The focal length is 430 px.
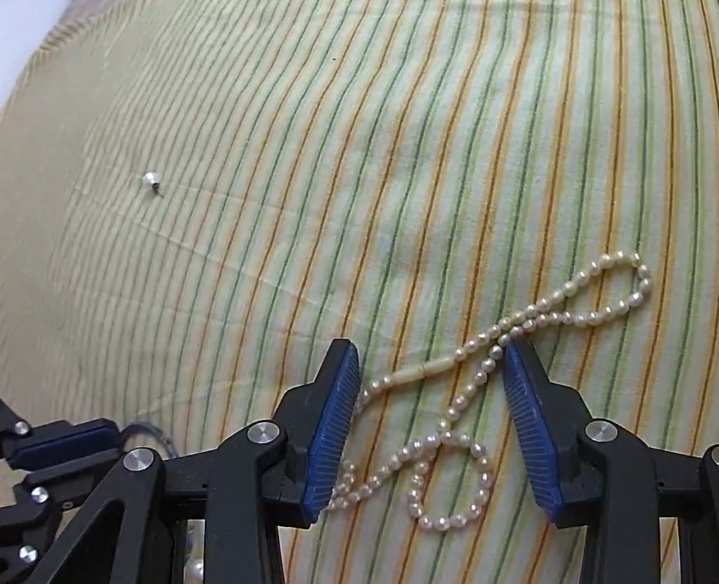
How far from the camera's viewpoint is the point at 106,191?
20.7cm

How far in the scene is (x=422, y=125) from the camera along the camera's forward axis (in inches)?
5.40

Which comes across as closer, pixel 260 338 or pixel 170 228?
pixel 260 338

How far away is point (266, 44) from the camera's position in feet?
0.59

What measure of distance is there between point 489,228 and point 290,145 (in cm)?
8.3

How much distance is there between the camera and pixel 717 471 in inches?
2.18

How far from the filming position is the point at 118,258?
19.0cm

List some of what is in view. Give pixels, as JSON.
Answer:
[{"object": "pearl necklace", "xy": [479, 383]}]

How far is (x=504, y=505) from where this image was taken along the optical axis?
0.347ft

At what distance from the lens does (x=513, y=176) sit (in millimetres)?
121

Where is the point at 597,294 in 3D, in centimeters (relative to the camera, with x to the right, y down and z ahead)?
(6.4, 0.2, 10.5)

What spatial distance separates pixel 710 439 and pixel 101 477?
0.22m

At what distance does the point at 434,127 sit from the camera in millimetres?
135

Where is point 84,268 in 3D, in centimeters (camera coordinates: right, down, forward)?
(-15.2, -0.7, 20.3)

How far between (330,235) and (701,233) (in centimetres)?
11.7

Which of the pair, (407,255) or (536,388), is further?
(407,255)

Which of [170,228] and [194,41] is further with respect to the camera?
[194,41]
